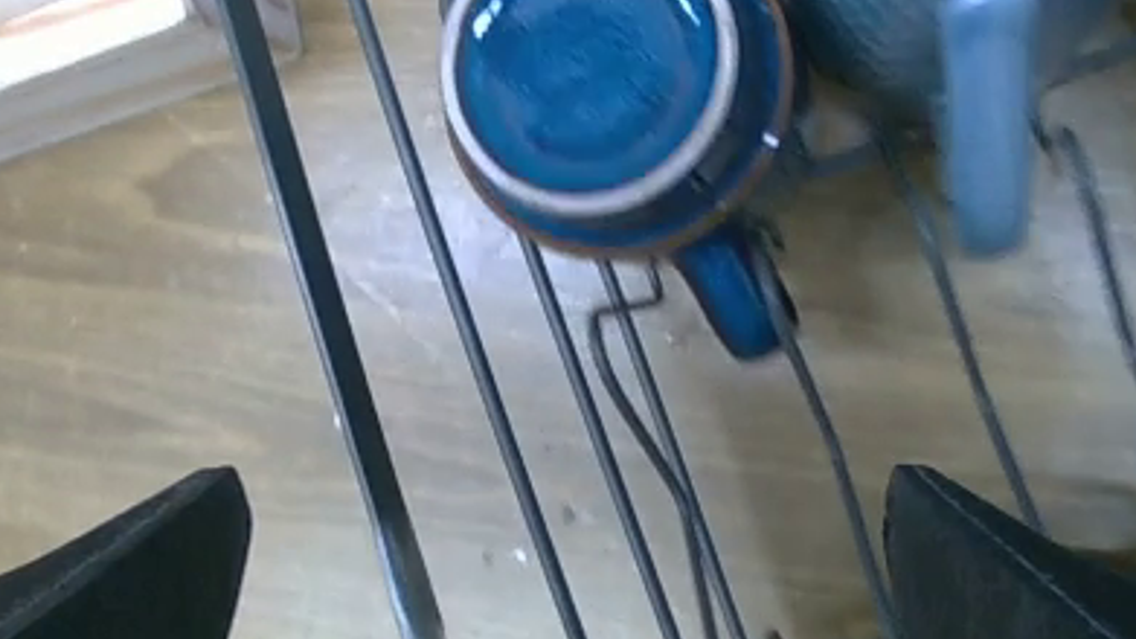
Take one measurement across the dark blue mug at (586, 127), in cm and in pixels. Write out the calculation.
True size ~ 5.8 cm
Endpoints: (449, 124), (792, 133)
Apparent size = sqrt((792 - 449)**2 + (133 - 124)**2) = 343 px
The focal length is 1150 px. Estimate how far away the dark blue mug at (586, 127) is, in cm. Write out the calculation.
Distance from the camera = focal length * true size / apparent size = 1150 * 5.8 / 343 = 19.4 cm
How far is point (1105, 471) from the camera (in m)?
0.27
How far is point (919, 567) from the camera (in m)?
0.13
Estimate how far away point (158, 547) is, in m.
0.12
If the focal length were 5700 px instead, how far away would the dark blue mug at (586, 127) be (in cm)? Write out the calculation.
Distance from the camera = focal length * true size / apparent size = 5700 * 5.8 / 343 = 96.4 cm
